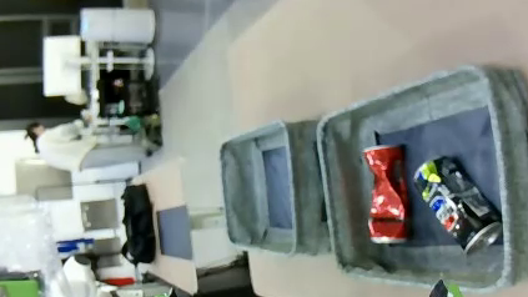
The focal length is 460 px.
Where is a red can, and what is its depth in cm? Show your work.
Pixel: (385, 160)
Edges: (383, 146), (390, 244)
Apparent span = √((390 − 383)² + (244 − 146)²) = 98 px
True span ≈ 12.6 cm
Depth = focal length × true span ÷ apparent span = 460 × 12.6 ÷ 98 = 59.1 cm
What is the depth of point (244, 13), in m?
3.013
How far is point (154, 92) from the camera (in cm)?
549.9
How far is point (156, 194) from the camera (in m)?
2.346
